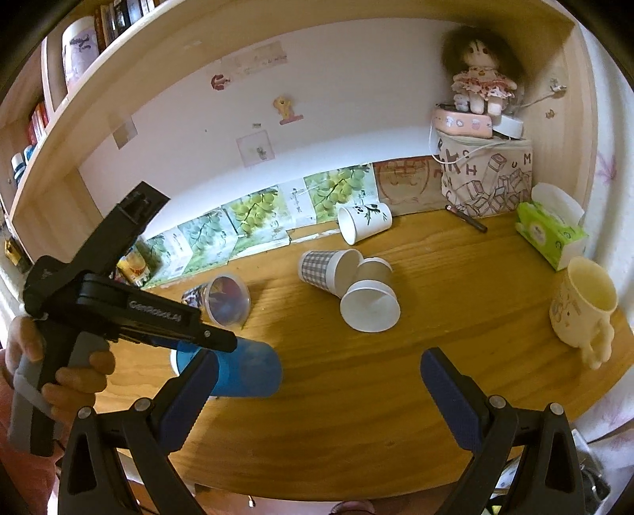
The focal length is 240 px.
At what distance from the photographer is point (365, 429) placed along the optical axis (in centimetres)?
21.6

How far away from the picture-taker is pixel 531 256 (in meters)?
0.303

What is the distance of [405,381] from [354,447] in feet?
0.300

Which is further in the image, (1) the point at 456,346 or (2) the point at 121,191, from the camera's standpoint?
(2) the point at 121,191

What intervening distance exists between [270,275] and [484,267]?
372 mm

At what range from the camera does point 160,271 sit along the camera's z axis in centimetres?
61.8

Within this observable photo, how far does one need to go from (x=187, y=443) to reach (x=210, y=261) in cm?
42.8

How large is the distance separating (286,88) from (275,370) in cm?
49.0

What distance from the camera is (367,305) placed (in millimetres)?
281

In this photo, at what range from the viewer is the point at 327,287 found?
333mm

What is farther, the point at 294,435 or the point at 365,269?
the point at 365,269

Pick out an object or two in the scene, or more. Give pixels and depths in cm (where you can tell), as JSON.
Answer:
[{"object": "blue cup", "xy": [246, 370], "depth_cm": 20.0}, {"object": "wooden table", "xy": [357, 396], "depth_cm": 24.5}, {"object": "cream mug", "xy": [583, 309]}]

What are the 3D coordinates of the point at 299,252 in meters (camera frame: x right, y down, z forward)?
(-0.043, -0.055, 0.479)

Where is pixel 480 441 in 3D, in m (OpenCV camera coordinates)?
(0.051, 0.052, 0.053)

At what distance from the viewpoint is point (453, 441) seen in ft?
0.577

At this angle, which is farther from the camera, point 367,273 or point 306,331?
point 306,331

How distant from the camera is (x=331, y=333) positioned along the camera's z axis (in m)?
0.318

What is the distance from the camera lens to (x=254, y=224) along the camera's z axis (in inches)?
22.93
